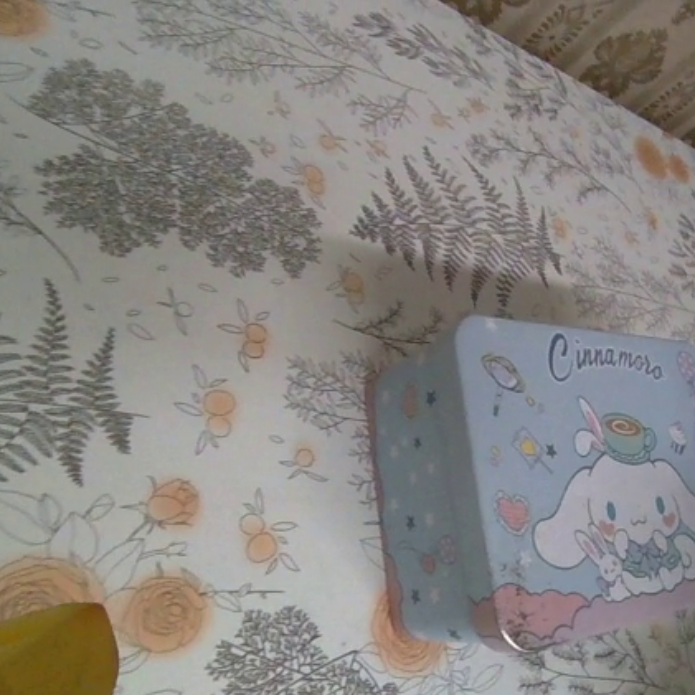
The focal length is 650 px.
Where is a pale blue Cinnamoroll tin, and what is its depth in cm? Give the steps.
Position in the image: (565, 476)
Opposite edges: (511, 321), (589, 635)
Size in the image = √((589 - 511)² + (635 - 321)²) = 324 px
Actual size ≈ 12.7 cm
Depth = focal length · actual size / size in the image = 650 · 12.7 / 324 = 25.5 cm
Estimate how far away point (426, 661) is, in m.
0.286
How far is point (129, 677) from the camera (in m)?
0.220
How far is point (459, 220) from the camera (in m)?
0.380
